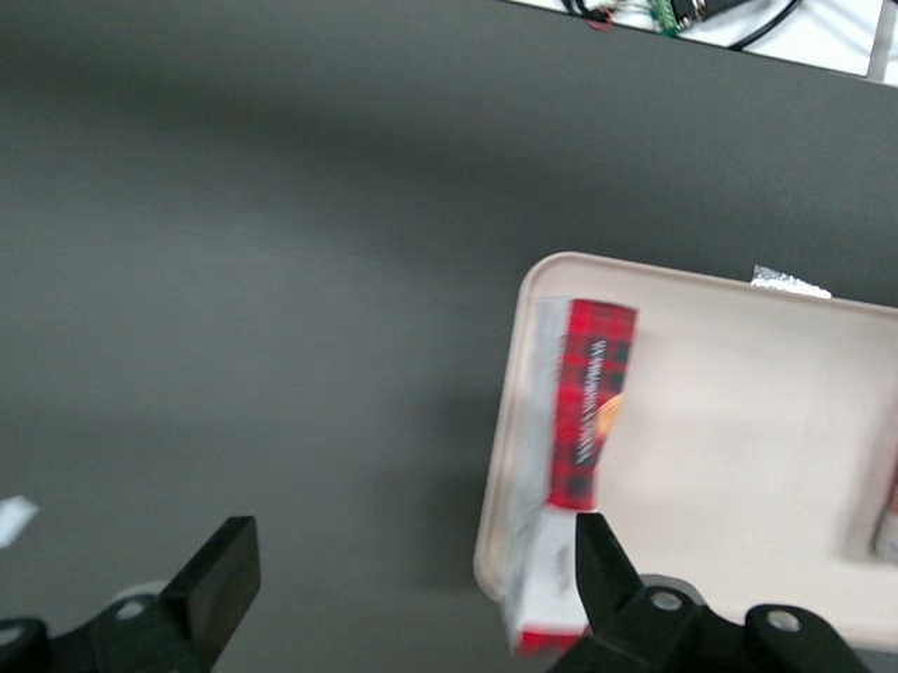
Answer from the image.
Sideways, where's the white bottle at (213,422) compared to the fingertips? white bottle not found
Any tray in view? yep
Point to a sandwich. not in frame
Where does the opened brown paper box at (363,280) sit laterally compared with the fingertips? not in frame
